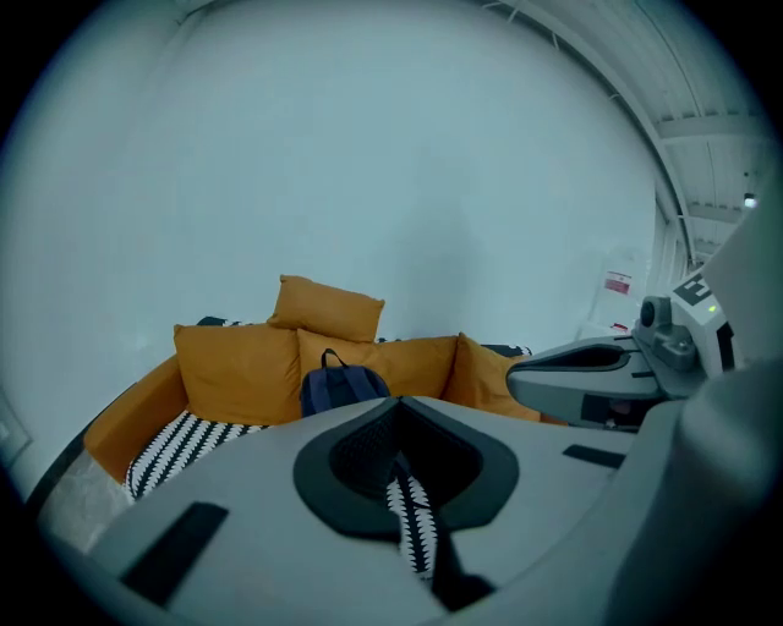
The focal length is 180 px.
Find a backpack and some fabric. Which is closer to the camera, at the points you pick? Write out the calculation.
Backpack: at (327, 388), depth ≈ 40.4 cm
Fabric: at (308, 305), depth ≈ 53.0 cm
Compare the depths: 40.4 < 53.0
Closer to the camera: backpack
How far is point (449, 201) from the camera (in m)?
0.59
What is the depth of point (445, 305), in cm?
70.0
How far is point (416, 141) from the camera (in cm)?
51.3
